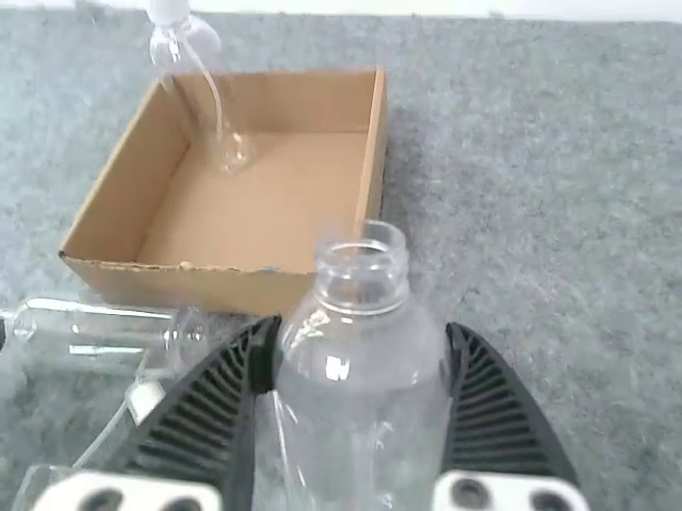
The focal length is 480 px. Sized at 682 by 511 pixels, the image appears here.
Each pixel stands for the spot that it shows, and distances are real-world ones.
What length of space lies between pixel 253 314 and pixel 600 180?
0.230m

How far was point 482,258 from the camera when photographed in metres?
0.280

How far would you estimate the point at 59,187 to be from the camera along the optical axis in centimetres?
36.2

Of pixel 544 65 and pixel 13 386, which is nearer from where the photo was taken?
pixel 13 386

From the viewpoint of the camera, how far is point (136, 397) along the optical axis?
248 mm

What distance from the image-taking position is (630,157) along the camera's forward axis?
0.313m

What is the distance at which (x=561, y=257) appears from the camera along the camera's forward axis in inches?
10.78

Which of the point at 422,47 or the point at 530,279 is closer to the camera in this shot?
the point at 530,279

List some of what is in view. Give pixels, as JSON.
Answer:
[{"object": "upright clear bottle", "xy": [356, 277]}, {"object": "capped bottle", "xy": [193, 63]}]

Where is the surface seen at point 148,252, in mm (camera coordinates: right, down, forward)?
(-135, -2, 320)

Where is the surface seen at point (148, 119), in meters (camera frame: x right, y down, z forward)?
(-0.139, -0.094, 0.330)

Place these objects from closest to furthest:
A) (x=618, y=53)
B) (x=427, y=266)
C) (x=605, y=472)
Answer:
1. (x=605, y=472)
2. (x=427, y=266)
3. (x=618, y=53)

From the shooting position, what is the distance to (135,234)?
0.317 meters

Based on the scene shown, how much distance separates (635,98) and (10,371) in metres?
0.442

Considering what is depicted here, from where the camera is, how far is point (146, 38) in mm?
487

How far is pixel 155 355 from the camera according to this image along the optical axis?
10.48 inches

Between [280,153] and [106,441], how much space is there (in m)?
0.222

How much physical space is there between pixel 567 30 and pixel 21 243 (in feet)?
1.485
